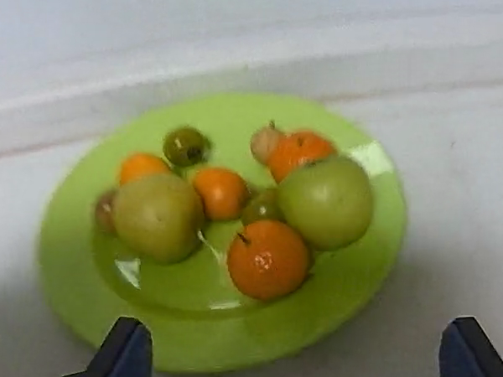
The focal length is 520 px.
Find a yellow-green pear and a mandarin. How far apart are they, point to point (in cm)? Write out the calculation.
Yellow-green pear: pixel (157, 218), depth ≈ 26.4 cm
Mandarin: pixel (268, 260), depth ≈ 24.7 cm
Difference in the image plane ≈ 6.2 cm
Depth difference = 26.4 − 24.7 = 1.7 cm
Distance = √(difference in the image plane² + depth difference²) = √(6.2² + 1.7²) = 6.4 cm
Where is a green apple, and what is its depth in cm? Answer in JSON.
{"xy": [327, 201], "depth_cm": 25.9}
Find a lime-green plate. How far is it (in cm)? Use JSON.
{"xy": [71, 271], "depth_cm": 27.2}
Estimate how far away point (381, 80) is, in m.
0.397
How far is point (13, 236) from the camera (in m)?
0.316
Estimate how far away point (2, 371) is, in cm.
24.0
